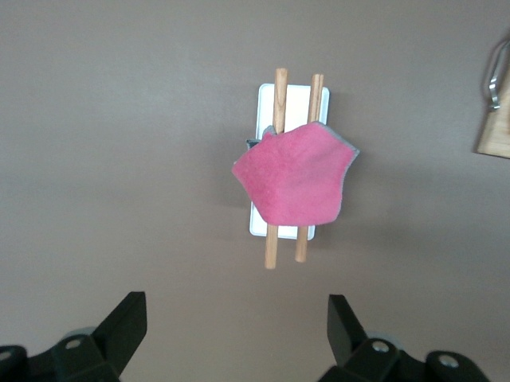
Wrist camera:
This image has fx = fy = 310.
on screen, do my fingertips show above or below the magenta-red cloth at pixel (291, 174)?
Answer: below
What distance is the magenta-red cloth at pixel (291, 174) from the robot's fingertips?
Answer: 21.6 centimeters
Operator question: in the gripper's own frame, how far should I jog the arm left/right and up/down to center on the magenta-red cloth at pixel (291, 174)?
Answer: 4.9 centimeters right / 6.8 centimeters up
